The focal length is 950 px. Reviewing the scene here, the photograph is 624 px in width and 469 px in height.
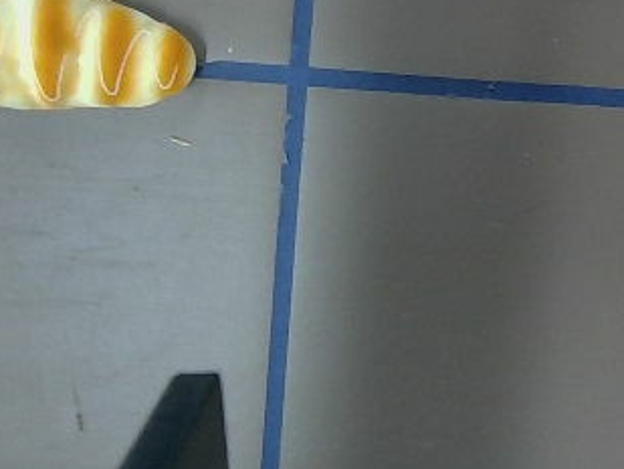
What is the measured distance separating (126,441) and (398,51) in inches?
10.13

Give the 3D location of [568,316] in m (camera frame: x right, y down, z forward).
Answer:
(0.140, 0.045, 0.509)

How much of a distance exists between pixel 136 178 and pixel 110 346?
0.092 metres

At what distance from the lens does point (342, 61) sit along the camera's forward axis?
19.06 inches

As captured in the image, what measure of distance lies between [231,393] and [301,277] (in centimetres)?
7.5

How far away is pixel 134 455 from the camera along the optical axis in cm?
12.5

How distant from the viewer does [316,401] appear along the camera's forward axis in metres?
0.528

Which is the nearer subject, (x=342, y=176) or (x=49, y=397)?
(x=342, y=176)

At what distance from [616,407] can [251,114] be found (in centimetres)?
25.8

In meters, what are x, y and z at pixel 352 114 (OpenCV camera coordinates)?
(0.021, -0.062, 0.490)

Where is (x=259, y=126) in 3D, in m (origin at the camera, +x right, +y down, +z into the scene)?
(-0.027, -0.056, 0.494)

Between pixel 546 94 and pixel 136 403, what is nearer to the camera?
pixel 546 94

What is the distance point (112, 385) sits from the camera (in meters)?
0.532

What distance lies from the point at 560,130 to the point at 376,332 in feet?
0.482

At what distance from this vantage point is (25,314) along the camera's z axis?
1.724 feet

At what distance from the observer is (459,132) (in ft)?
1.604

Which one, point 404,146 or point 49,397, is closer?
point 404,146

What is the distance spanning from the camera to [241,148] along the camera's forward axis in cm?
49.8

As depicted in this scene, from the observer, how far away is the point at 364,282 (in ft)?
1.677

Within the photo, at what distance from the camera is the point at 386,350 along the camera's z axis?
1.704ft

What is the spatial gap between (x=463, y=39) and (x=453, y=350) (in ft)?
0.554
